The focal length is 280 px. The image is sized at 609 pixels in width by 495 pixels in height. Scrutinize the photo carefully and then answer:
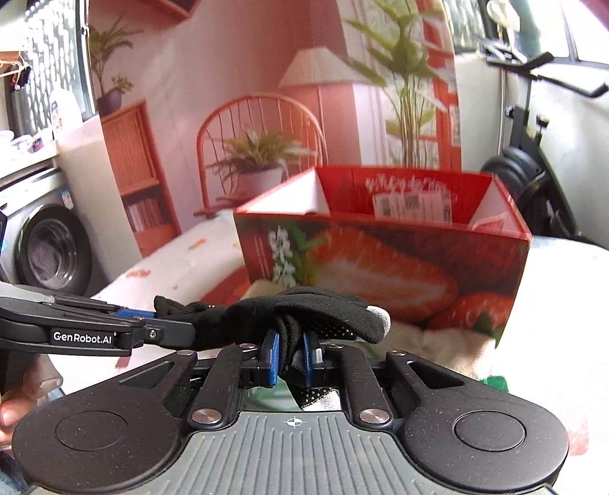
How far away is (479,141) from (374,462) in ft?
5.068

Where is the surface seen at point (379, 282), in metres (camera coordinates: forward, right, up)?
(0.269, 0.087, -0.016)

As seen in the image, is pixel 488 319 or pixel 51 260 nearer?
pixel 488 319

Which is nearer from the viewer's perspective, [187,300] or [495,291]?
[495,291]

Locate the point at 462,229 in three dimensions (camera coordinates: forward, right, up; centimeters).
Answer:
(20.1, 14.0, 3.0)

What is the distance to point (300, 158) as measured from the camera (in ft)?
2.887

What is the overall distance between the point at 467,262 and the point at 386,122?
0.772 metres

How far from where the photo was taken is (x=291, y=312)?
0.139m

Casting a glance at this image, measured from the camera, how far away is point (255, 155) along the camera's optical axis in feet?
2.853

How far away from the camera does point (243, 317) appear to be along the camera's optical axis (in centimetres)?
16.0

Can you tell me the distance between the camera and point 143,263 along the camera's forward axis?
0.569m

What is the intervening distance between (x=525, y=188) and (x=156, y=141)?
131.8 centimetres

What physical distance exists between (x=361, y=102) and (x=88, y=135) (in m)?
1.264

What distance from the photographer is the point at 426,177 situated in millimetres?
394

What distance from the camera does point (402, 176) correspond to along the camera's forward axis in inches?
16.30

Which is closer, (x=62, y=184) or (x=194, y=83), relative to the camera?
(x=194, y=83)

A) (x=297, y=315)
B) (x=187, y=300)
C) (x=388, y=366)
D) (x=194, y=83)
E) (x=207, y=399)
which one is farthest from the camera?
(x=194, y=83)

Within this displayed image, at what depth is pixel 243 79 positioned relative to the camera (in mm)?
738

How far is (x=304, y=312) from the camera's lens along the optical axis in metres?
0.138

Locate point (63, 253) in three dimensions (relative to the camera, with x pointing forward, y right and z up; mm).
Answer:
(1117, -1166, 67)

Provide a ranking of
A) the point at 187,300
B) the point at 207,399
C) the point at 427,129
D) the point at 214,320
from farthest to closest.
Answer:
1. the point at 427,129
2. the point at 187,300
3. the point at 214,320
4. the point at 207,399

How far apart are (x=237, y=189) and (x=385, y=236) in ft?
2.524

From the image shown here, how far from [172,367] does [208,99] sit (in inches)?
35.91
